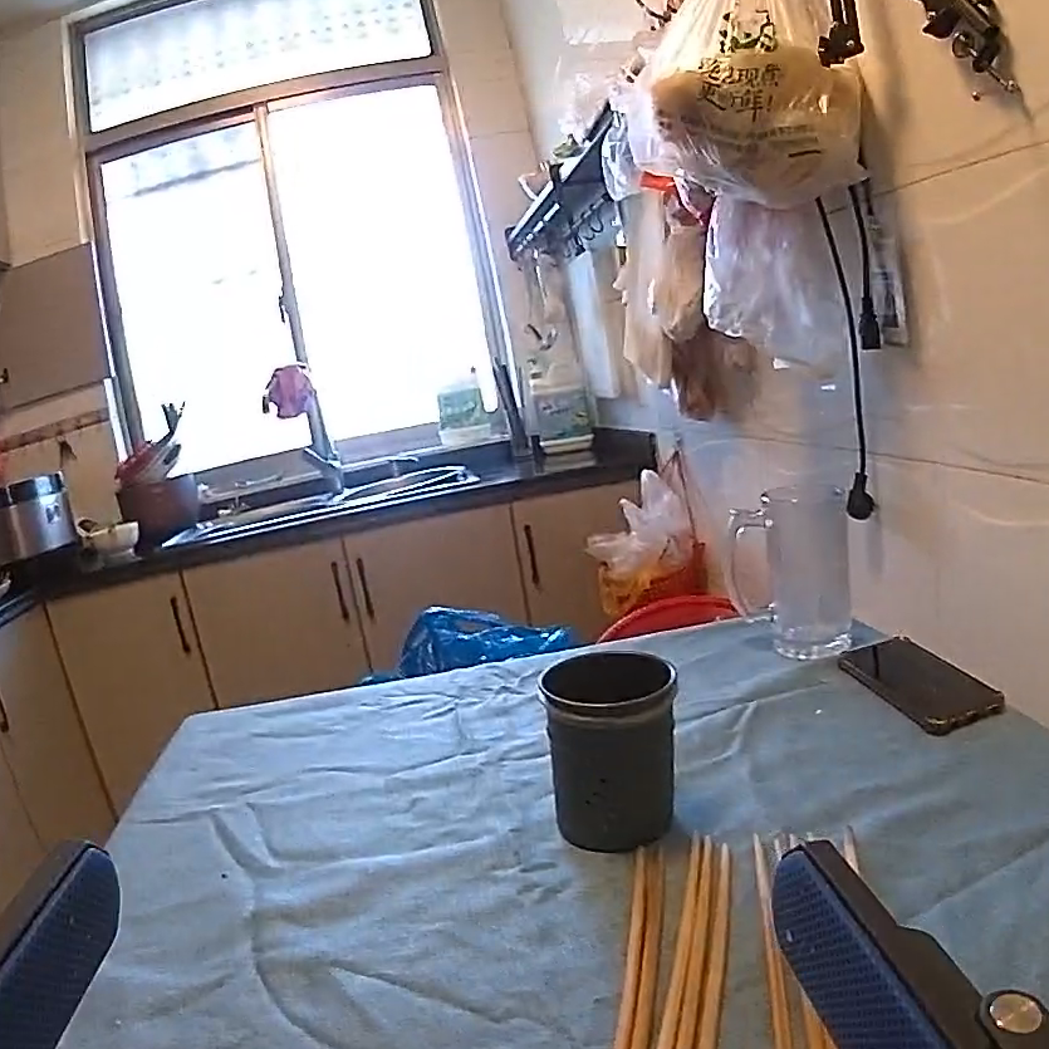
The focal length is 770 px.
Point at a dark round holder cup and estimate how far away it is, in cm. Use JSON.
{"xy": [609, 750], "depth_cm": 42.3}
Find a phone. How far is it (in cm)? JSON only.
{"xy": [920, 682], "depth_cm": 54.5}
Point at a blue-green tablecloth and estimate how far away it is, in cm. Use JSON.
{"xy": [329, 993], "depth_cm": 35.8}
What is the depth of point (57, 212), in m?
1.855
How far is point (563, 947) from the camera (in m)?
0.370
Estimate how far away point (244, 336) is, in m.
2.118
